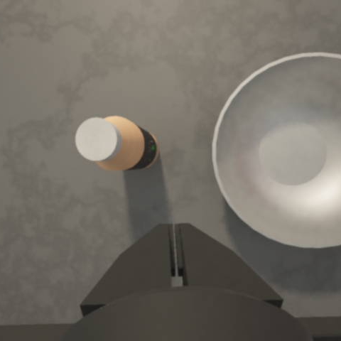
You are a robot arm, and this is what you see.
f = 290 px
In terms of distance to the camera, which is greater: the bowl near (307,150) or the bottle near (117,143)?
Probably the bowl.
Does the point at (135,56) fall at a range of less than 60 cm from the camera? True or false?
True
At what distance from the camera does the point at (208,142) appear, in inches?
It's roughly 13.1 in from the lens.
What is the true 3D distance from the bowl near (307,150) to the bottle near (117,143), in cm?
Around 21.5 cm, point to point.
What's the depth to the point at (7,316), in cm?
It's about 36.5 cm away.
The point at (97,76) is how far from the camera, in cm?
34.6 cm, roughly.
